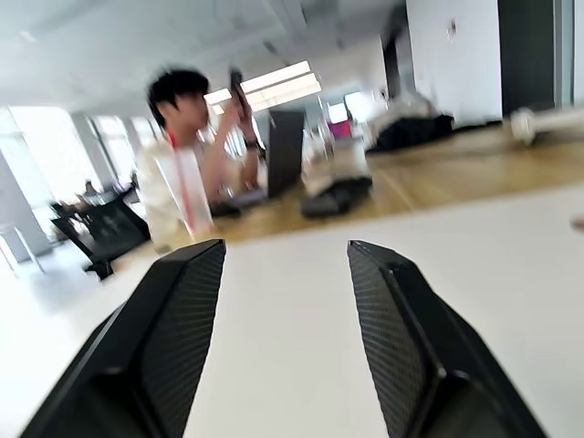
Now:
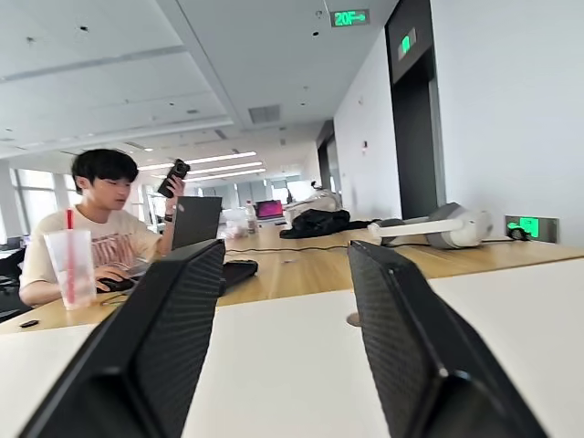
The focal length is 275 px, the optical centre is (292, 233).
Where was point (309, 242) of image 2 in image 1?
[410, 156]
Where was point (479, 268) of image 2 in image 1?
out of view
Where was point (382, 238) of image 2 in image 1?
[536, 134]
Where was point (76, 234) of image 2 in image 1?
[183, 158]
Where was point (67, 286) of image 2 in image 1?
[185, 213]
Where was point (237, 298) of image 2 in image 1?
[370, 213]
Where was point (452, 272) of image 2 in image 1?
out of view
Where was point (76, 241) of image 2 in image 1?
[184, 165]
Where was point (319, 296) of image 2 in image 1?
[490, 203]
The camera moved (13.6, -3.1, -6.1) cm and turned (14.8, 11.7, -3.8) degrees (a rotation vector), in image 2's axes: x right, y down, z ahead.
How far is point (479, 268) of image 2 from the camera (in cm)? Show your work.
Same point in image 1: out of view, so can't triangulate
Depth by eye ~ 51.0 cm
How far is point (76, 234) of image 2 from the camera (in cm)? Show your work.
Same point in image 1: (183, 158)
Lens distortion: small
Without the rotation = (183, 158) rotated by (-14.8, -11.7, 3.8) degrees = (121, 218)
Shift in x = 121 - 76 = 45 px
Pixels from centre = 121 - 292 = -171 px
Depth = (focal length * move right - pixels from centre * move ahead) / shift = (275 * 13.6 - (-171) * (-6.1)) / 45 = (3740 - 1043.1) / 45 = 2696.9 / 45 = 59.9 cm
